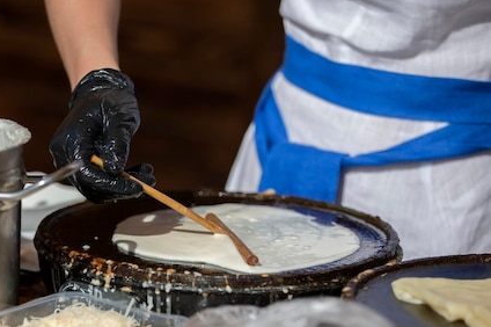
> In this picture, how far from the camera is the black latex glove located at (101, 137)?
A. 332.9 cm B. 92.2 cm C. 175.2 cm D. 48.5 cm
C
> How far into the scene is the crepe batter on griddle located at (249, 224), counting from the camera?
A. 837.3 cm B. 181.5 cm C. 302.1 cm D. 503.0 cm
B
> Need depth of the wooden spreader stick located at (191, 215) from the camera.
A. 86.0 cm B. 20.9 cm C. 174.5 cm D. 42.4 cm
C
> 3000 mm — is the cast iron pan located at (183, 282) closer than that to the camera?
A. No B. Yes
B
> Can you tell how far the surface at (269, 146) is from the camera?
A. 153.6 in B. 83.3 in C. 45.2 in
B
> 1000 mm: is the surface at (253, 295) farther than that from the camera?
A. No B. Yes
B
